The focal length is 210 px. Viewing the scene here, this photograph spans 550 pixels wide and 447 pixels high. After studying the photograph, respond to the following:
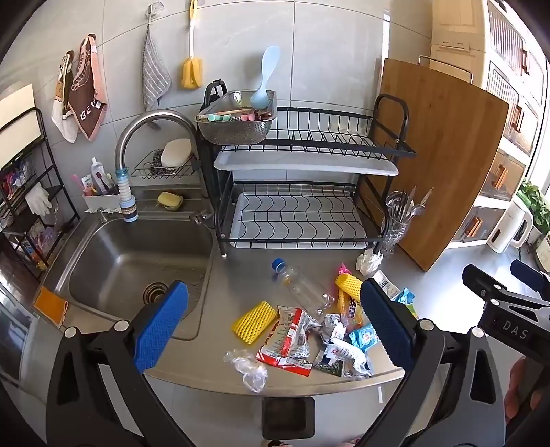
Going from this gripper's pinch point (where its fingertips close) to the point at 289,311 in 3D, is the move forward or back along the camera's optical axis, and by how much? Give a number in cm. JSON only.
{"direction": "forward", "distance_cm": 26.3}

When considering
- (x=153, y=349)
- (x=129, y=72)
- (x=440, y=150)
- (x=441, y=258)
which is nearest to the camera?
(x=153, y=349)

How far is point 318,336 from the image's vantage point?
37.9cm

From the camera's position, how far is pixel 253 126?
0.850 feet

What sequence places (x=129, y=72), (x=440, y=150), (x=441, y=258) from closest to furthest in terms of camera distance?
(x=440, y=150) < (x=129, y=72) < (x=441, y=258)

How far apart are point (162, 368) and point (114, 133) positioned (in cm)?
72.1

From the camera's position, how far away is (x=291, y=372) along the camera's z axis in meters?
0.32

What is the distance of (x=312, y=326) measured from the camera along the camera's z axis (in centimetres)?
36.5

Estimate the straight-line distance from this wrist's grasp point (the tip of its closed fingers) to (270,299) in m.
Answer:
0.34

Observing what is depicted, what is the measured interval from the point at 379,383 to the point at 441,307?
0.895 feet

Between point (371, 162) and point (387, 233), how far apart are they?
7.97 inches

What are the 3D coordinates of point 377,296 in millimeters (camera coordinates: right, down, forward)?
(50, 37, 92)

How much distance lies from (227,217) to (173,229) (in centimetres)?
23.4

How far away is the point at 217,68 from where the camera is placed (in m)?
0.43

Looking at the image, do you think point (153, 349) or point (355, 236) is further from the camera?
point (355, 236)

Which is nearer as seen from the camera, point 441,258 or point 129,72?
point 129,72

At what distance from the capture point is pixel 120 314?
1.880ft

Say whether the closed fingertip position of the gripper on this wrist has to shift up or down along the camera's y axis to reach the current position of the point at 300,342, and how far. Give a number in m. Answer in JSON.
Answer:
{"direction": "down", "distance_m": 0.184}

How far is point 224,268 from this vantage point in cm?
50.3

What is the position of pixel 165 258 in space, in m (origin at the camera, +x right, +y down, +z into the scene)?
(-0.442, 0.148, 0.760)

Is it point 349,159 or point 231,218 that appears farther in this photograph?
point 231,218

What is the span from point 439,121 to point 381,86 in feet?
0.63

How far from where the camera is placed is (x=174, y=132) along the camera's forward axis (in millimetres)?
544

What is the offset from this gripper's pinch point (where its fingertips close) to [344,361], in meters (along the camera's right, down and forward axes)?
(0.124, 0.216, 0.174)

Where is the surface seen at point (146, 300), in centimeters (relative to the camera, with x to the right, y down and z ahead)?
(-48.1, 29.1, 64.1)

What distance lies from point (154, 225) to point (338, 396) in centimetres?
119.6

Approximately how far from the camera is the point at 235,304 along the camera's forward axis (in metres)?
0.43
